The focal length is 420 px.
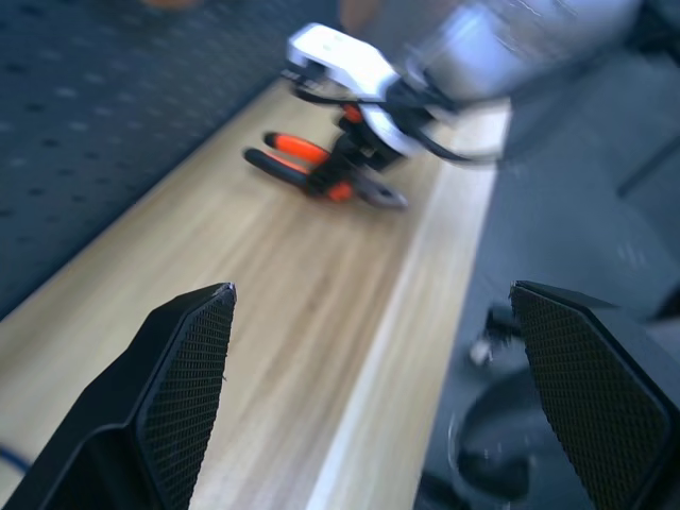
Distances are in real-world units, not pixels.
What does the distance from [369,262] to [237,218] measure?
117mm

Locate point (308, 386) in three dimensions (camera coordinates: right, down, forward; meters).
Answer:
(-0.020, 0.082, 0.264)

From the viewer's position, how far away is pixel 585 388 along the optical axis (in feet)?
0.24

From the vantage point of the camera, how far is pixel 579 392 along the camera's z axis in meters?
0.08

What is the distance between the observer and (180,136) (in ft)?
1.27

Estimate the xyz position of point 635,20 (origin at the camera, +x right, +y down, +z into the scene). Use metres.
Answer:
(0.162, -0.130, 0.227)

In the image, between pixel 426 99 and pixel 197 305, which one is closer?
pixel 197 305

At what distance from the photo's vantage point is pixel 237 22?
40.2cm

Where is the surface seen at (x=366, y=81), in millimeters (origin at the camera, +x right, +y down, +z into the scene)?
(18, -124, 295)

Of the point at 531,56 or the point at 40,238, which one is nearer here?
the point at 531,56

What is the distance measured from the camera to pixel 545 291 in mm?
92

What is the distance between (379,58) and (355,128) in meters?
0.05

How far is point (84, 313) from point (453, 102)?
0.928 ft

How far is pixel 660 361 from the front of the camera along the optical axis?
65 mm

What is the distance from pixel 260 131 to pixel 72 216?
0.680 ft

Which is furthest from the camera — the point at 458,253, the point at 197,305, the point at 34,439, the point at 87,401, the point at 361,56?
the point at 458,253

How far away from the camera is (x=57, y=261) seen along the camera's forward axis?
0.981ft

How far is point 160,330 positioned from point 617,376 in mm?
77

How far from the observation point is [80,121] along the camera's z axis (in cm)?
27.8

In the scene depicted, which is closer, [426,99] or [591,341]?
[591,341]

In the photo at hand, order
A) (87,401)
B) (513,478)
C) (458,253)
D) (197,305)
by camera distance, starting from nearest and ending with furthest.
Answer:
(87,401) < (197,305) < (458,253) < (513,478)

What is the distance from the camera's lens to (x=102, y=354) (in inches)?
10.29

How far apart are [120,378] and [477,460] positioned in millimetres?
514
